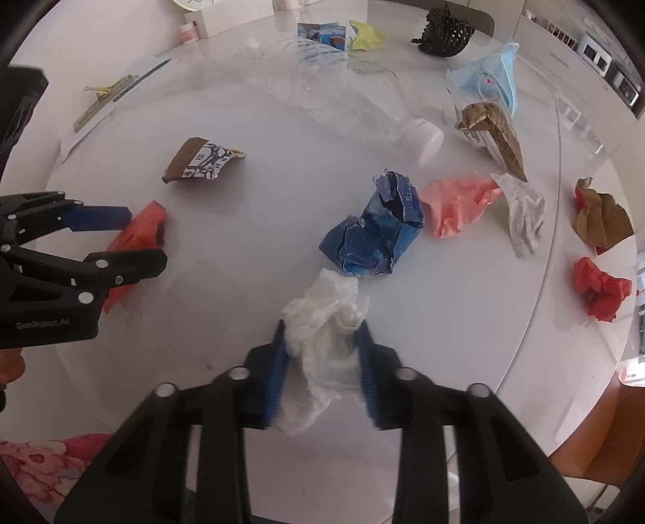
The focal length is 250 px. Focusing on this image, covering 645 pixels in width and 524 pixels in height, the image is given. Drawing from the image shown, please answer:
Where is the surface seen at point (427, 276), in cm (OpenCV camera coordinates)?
(6.3, 0.6, 13.8)

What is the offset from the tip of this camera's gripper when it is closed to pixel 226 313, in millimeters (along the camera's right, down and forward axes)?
(-55, -9, 4)

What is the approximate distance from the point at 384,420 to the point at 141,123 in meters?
0.366

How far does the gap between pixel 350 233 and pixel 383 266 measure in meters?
0.028

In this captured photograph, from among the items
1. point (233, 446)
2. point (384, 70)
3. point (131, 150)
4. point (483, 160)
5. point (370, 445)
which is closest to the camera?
point (233, 446)

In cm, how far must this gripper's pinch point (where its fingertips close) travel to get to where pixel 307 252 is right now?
4.8

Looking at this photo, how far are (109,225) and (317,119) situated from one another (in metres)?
0.191

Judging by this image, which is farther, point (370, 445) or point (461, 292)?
point (461, 292)

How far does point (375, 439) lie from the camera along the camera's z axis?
4.24 inches

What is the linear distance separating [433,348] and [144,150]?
1.000ft

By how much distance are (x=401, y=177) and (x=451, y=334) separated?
9.2 cm

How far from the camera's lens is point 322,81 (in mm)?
133

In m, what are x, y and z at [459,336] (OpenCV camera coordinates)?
(0.081, 0.041, 0.125)

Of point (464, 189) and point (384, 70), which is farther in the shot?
point (384, 70)

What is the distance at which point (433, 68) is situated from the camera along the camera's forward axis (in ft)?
0.776

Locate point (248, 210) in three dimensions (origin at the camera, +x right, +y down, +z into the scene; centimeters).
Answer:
(-4.8, -3.7, 15.6)

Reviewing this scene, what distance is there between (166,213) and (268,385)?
15.3 cm

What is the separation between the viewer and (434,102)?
0.201 metres

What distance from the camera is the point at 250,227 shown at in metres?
0.152

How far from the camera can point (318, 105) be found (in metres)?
0.196

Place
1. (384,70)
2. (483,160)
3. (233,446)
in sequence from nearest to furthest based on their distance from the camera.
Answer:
(233,446), (483,160), (384,70)

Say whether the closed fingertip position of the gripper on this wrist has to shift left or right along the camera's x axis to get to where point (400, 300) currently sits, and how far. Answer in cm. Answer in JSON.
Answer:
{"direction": "right", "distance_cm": 4.3}

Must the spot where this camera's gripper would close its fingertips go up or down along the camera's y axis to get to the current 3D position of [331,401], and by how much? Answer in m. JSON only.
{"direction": "down", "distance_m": 0.033}

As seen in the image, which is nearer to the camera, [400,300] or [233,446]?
[233,446]

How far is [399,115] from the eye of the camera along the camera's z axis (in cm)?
13.2

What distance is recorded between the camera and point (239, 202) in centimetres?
15.9

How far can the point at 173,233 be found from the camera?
153 millimetres
